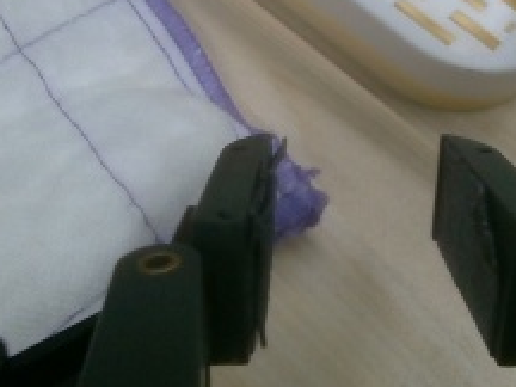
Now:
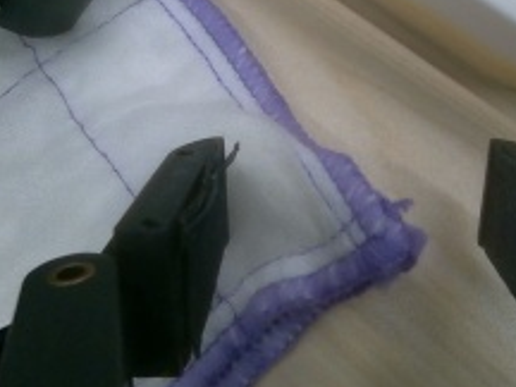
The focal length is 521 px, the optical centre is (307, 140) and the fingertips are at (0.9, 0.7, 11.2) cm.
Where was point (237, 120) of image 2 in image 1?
[187, 103]
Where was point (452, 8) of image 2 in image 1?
[369, 33]
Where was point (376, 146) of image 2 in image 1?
[302, 139]
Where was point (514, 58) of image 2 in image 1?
[415, 76]
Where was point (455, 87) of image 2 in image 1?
[370, 98]
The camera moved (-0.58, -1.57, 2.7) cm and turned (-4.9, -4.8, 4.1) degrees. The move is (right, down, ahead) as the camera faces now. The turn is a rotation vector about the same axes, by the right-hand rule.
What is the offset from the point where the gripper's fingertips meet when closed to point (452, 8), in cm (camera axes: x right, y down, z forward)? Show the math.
Match in image 1: (369, 33)
Lens distortion: small
Corrected for the turn = (369, 33) rotated by (4.9, 4.8, -4.1) degrees = (406, -22)
Parallax in x = 406 - 452 = -46 px
Pixels from centre = 406 - 307 = 99 px
Depth = (focal length · move right - pixels from centre · move ahead) / parallax = (521 · (-0.58) - 99 · 2.7) / (-46) = (-302.18 - 267.3) / (-46) = -569.48 / (-46) = 12.4 cm
Right of the camera = (x - centre x) · depth / focal length = (452 - 307) · 12.4 / 521 = 3.5 cm
Down from the camera = (y - centre y) · depth / focal length = (8 - 140) · 12.4 / 521 = -3.1 cm
Offset = (right, down, depth) - fingertips = (3.5, -3.1, 12.4) - (0.9, 0.7, 11.2) = (2.6, -3.8, 1.2) cm
Would closing now pinch that exact spot? no
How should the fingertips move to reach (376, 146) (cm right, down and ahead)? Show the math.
Match in image 1: (302, 139)
Lens distortion: small
Corrected for the turn = (302, 139) rotated by (4.9, 4.8, -4.1) degrees = (344, 93)
Parallax in y = 93 - 146 = -53 px
Pixels from centre = 93 - 140 = -47 px
Depth = (focal length · move down - pixels from centre · move ahead) / parallax = (521 · (-1.57) - (-47) · 2.7) / (-53) = (-817.97 - (-126.9)) / (-53) = -691.07 / (-53) = 13.0 cm
Right of the camera = (x - centre x) · depth / focal length = (376 - 307) · 13.0 / 521 = 1.7 cm
Down from the camera = (y - centre y) · depth / focal length = (146 - 140) · 13.0 / 521 = 0.1 cm
Offset = (right, down, depth) - fingertips = (1.7, 0.1, 13.0) - (0.9, 0.7, 11.2) = (0.8, -0.6, 1.8) cm
Would closing now pinch that exact spot? no
